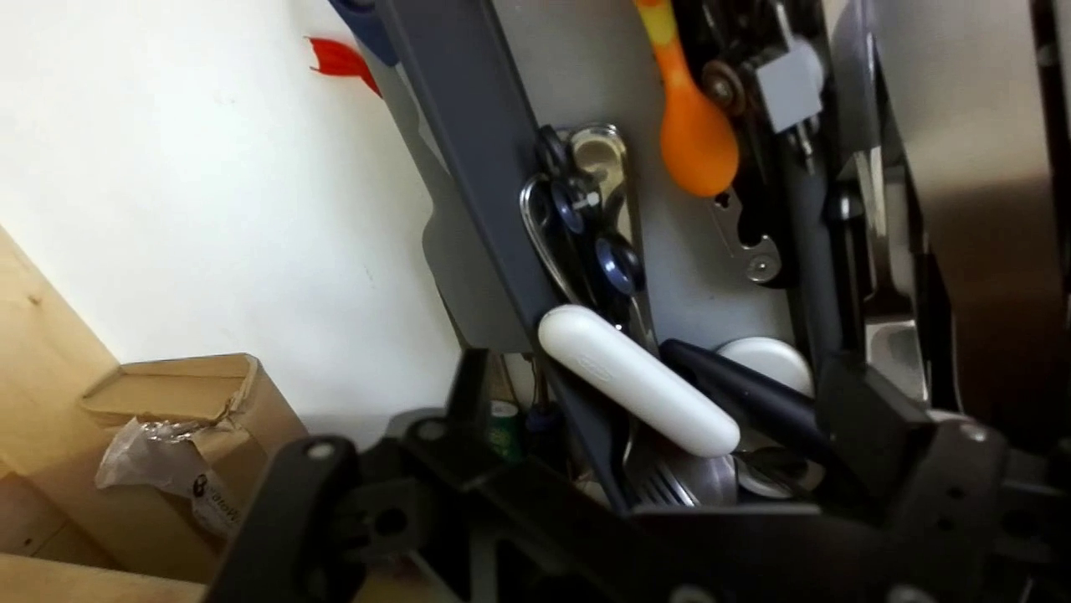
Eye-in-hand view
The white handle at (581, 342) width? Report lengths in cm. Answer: 2.5 centimetres
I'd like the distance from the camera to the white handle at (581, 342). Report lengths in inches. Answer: 9.9 inches
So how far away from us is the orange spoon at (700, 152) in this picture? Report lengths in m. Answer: 0.206 metres
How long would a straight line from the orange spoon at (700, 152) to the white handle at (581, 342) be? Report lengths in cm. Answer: 8.8 centimetres
